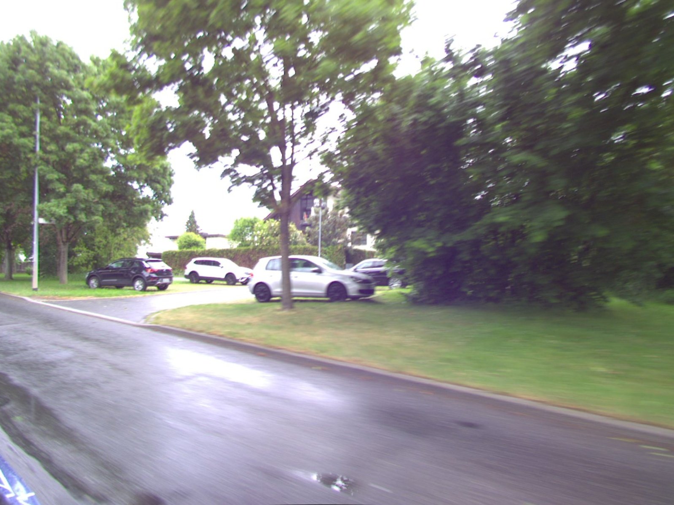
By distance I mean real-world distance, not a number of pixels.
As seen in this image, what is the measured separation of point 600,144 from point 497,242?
4.27 m

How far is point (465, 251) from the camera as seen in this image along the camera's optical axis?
37.4ft

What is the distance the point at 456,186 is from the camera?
1241 cm

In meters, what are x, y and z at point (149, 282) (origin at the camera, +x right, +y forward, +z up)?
(-8.57, 18.95, -1.33)

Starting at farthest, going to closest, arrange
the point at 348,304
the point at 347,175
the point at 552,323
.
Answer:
1. the point at 347,175
2. the point at 348,304
3. the point at 552,323

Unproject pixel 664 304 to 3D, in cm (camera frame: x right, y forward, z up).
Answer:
(1119, 1474, -172)

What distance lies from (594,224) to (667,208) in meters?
1.36

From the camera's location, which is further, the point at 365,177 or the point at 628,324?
the point at 365,177

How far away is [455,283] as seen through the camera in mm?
12726

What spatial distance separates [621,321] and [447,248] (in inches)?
152

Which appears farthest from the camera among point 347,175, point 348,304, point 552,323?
point 347,175

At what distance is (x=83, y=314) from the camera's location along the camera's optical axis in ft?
34.9

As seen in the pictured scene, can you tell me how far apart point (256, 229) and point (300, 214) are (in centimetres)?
1041

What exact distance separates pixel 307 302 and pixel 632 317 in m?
8.41

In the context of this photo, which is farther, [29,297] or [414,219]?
[29,297]

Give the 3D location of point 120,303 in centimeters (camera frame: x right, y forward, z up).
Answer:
(-697, 1330, -158)

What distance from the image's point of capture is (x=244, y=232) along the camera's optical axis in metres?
43.2

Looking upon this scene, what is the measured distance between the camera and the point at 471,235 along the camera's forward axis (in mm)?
9811

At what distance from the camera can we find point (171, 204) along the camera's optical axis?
2459cm

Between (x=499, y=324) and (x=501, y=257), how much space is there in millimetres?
2639

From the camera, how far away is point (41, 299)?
14.4 m

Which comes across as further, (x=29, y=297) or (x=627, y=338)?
(x=29, y=297)

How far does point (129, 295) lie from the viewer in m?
16.4
